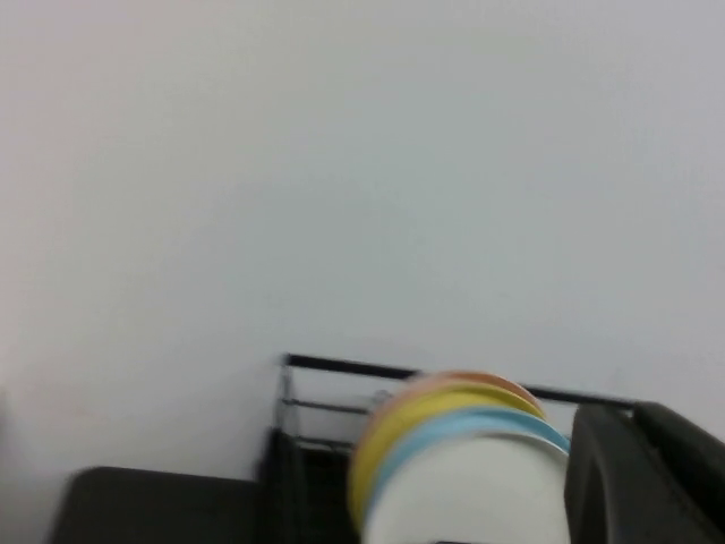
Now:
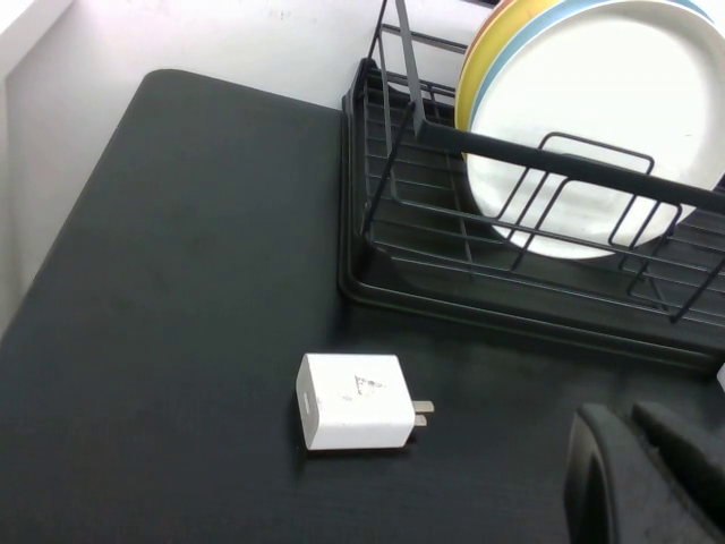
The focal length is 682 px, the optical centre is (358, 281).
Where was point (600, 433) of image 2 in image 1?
on the gripper
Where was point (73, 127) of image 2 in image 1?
[1, 517]
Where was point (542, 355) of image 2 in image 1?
out of view
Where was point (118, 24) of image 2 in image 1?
[46, 429]
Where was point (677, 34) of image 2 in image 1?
[516, 440]
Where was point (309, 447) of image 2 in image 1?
out of view
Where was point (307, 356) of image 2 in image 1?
out of view
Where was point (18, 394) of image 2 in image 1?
out of view
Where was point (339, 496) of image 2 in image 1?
out of view
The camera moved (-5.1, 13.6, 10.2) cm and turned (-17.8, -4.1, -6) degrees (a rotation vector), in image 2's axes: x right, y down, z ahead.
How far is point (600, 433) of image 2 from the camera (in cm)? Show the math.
Same point in image 1: it moves with the camera, so can't triangulate
Depth ~ 9.8 cm
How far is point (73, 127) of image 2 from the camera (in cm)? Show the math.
Same point in image 1: (1, 517)
Lens distortion: small
Without the rotation = (1, 517) rotated by (17.8, 4.1, 6) degrees = (66, 260)
Parallax in y = 260 - 127 = 133 px
Pixels from centre = 260 - 281 = -21 px
Depth = (focal length * move down - pixels from centre * move ahead) / parallax = (682 * 13.6 - (-21) * 10.2) / 133 = (9275.2 - (-214.2)) / 133 = 9489.4 / 133 = 71.3 cm
